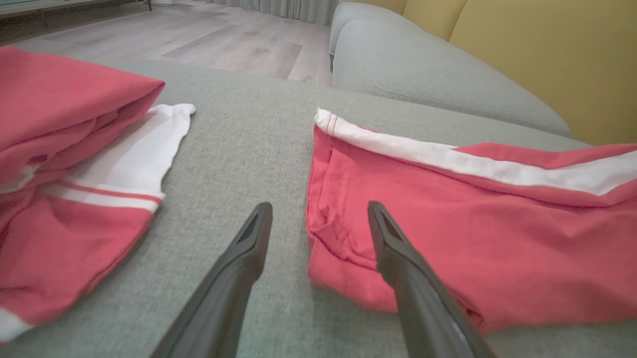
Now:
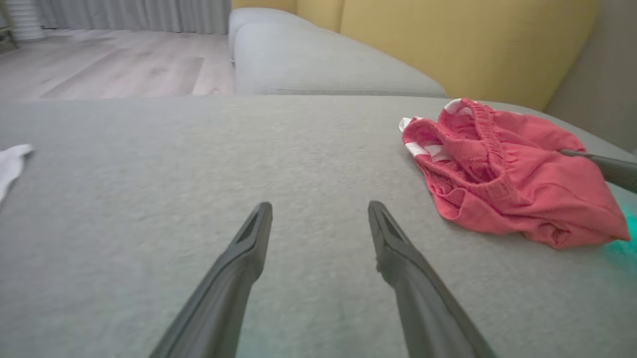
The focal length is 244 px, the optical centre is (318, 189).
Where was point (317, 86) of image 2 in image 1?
[429, 97]
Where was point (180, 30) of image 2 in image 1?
[285, 15]
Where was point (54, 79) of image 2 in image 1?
[176, 43]
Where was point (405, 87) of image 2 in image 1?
[525, 116]
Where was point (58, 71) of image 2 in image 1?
[180, 36]
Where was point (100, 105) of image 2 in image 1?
[243, 79]
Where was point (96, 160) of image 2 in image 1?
[250, 135]
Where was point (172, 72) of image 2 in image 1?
[273, 54]
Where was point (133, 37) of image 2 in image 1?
[244, 15]
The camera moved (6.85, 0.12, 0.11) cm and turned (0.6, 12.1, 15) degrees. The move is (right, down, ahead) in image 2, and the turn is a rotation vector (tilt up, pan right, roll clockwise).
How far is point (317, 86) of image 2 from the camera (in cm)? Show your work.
Match in image 1: (429, 97)
Lens distortion: small
With the camera's turn undone = (429, 97) rotated by (-0.6, -12.1, -15) degrees = (347, 88)
Parallax in x = 347 − 317 = 30 px
Pixels from centre = 347 − 318 = 29 px
Depth = (focal length × move right − pixels from centre × move ahead) ÷ parallax = (244 × 6.85 − 29 × 0.11) ÷ 30 = (1671.4 − 3.19) ÷ 30 = 1668.21 ÷ 30 = 55.6 cm
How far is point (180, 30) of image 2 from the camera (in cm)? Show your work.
Match in image 1: (285, 15)
Lens distortion: small
With the camera's turn undone = (285, 15) rotated by (-0.6, -12.1, -15) degrees = (183, 29)
Parallax in x = 183 − 180 = 3 px, too small to triangulate
Depth by eye ≈ 284.0 cm
